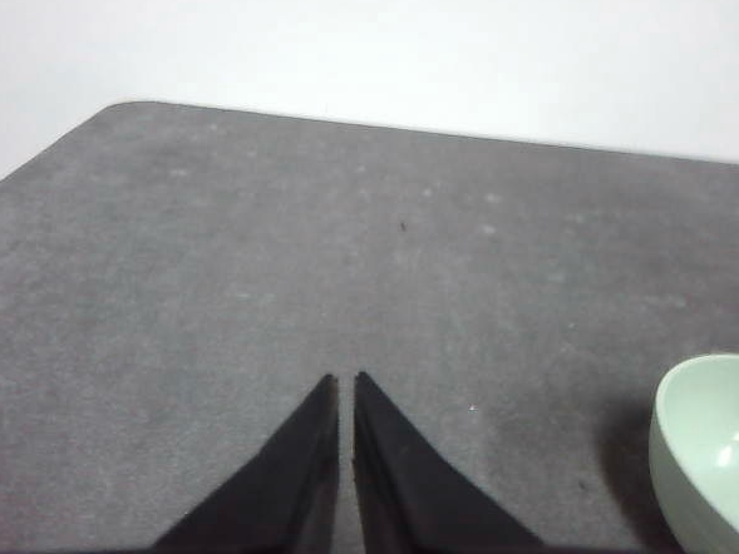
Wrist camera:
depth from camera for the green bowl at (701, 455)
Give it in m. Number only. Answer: 0.283
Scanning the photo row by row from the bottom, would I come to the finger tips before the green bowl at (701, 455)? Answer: no
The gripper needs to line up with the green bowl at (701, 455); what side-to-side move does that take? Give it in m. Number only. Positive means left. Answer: -0.175
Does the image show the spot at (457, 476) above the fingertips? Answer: no
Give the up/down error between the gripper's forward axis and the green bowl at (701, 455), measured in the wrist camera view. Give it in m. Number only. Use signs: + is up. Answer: -0.122
